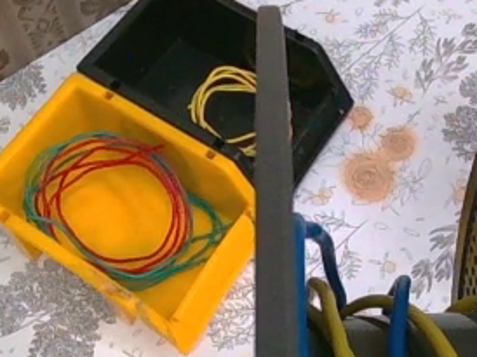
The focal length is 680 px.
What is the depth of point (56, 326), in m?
0.494
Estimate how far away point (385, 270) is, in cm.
52.6
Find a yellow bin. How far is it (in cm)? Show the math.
Pixel: (120, 216)
Opposite edges: (18, 134), (236, 277)
Size in pixels = √((236 − 18)² + (277 − 134)²) = 261 px
Actual size ≈ 18.3 cm
Depth = focal length × actual size / size in pixels = 680 × 18.3 / 261 = 47.7 cm
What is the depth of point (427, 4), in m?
0.645
